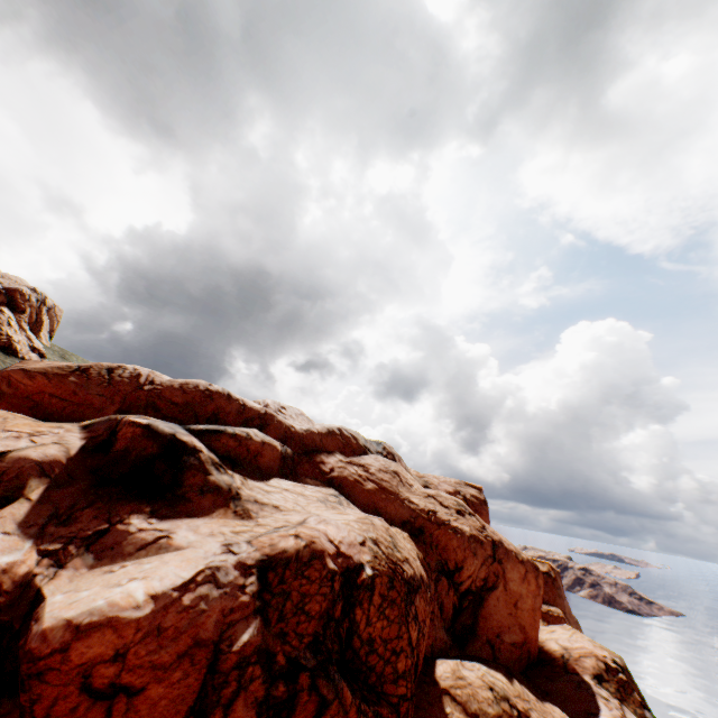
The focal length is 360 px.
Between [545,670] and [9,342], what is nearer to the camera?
[545,670]

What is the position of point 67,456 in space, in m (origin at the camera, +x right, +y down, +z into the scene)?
(-15.51, 5.17, 19.12)

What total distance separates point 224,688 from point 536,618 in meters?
30.1

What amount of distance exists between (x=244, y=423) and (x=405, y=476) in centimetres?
1566

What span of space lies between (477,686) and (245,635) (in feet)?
44.2

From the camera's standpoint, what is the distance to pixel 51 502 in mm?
16672

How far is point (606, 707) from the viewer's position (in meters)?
25.0

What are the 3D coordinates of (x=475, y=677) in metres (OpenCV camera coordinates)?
(6.16, 16.87, 19.05)

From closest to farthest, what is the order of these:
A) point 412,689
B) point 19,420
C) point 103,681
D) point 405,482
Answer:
point 103,681 → point 412,689 → point 19,420 → point 405,482

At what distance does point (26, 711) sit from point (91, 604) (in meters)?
2.71

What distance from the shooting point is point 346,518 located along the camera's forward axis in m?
20.1

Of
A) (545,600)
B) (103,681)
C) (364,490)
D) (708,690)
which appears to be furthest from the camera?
(708,690)

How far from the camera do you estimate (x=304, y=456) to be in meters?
30.3

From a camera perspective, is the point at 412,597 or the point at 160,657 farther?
the point at 412,597

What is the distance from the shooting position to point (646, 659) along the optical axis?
76.1m

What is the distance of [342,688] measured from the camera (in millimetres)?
13383

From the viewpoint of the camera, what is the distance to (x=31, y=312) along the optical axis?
76.7 metres

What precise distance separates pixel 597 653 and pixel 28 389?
4959 cm

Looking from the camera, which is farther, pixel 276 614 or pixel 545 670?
pixel 545 670

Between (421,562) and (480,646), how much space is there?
10.5 meters

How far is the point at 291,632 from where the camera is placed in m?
13.7

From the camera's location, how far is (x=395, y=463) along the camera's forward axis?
34812 mm

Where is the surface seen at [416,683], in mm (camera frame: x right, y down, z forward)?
(2859, 16072, 17766)
